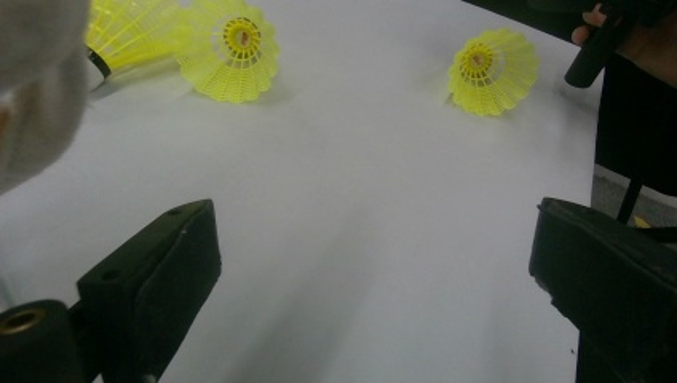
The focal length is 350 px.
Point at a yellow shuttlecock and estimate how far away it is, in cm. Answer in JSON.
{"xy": [494, 67], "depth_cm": 27.9}
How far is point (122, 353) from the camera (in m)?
0.06
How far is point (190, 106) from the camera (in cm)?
22.1
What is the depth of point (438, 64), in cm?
32.3
